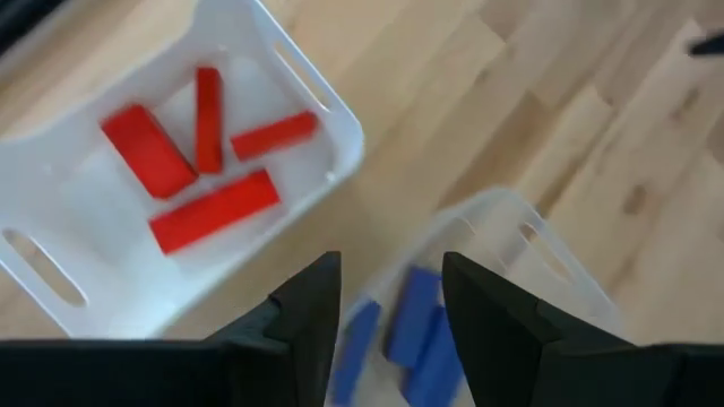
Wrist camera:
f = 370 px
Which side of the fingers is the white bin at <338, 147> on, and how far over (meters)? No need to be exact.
My estimate is 0.03 meters to the left.
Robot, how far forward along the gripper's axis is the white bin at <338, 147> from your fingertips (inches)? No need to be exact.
8 inches more.
